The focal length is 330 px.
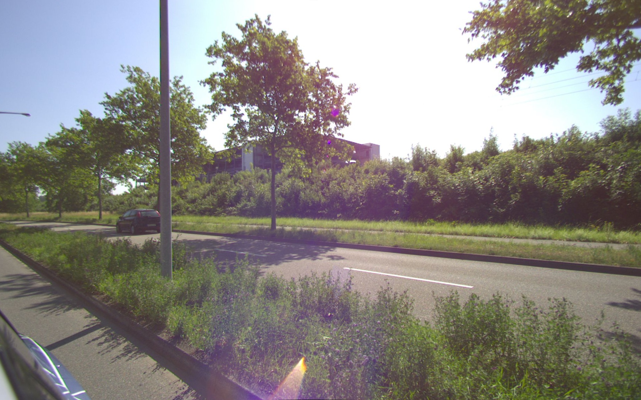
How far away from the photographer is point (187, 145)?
2627 cm

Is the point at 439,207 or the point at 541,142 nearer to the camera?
the point at 439,207

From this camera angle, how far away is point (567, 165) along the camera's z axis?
2000 cm

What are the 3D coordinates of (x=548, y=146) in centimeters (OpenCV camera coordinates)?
(1457, -318, 2082)

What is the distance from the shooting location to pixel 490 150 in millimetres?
26338

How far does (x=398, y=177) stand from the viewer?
28.0 meters

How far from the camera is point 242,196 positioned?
138ft

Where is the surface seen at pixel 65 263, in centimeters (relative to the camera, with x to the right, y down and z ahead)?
(-575, 143, 765)

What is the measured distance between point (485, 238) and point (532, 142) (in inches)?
629

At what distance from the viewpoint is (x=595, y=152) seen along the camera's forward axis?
19591 millimetres

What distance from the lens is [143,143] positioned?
2581 centimetres

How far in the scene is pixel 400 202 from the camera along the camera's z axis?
2490 cm

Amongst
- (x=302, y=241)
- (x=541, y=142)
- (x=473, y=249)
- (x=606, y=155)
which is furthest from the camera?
(x=541, y=142)

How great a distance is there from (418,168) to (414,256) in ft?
66.5

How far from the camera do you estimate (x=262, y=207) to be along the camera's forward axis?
34538mm

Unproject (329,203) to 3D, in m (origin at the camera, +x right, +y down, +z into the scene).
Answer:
(1.27, 0.41, 30.60)

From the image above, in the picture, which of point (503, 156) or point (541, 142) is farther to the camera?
point (541, 142)

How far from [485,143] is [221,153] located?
67.1 feet

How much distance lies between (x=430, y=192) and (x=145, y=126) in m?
22.3

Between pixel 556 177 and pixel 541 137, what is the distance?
31.5ft

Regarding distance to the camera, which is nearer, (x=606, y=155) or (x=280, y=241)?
(x=280, y=241)

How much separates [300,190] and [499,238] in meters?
21.6

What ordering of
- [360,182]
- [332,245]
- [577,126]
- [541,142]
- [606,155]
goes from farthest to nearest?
[360,182] → [541,142] → [577,126] → [606,155] → [332,245]
